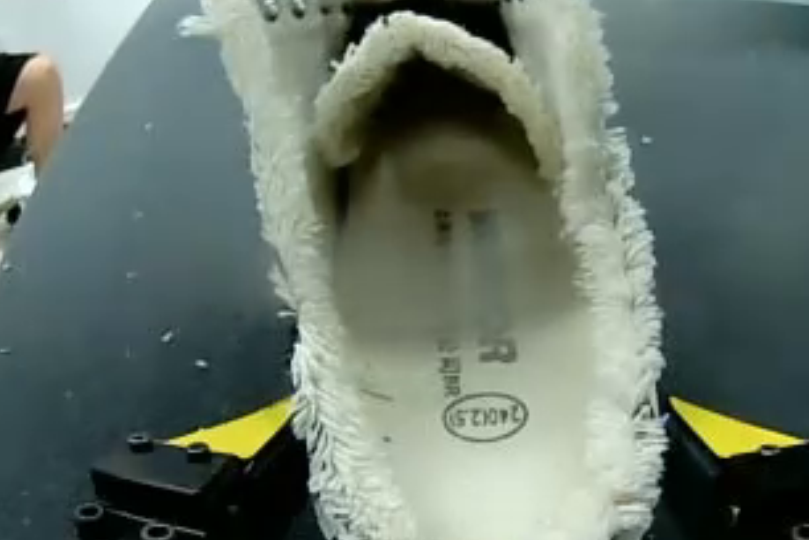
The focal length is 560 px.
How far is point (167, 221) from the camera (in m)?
0.186
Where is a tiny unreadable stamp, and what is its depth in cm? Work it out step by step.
Position in the image: (487, 414)
Edges: (442, 418), (527, 418)
Span in the image = 527 − 442 = 85 px
Actual span ≈ 1.7 cm
Distance = focal length × actual span / span in the image = 560 × 1.7 / 85 = 11.2 cm
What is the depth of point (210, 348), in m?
0.146
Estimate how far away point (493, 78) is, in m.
0.125
